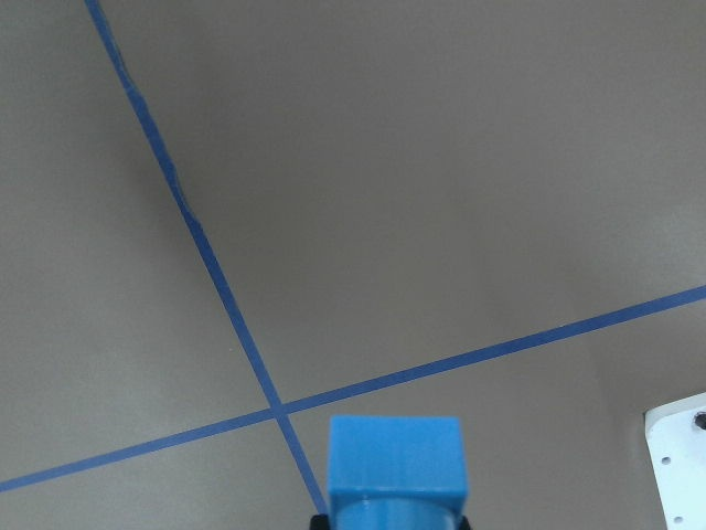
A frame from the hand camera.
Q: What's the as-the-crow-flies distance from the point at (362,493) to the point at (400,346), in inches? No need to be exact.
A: 11 inches
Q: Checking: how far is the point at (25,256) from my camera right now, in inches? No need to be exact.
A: 15 inches
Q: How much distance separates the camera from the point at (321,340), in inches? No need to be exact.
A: 15 inches
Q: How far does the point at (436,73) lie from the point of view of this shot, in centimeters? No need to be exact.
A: 32 centimeters
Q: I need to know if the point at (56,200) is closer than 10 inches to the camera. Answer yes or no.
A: no
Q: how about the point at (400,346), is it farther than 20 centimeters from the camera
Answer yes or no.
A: yes
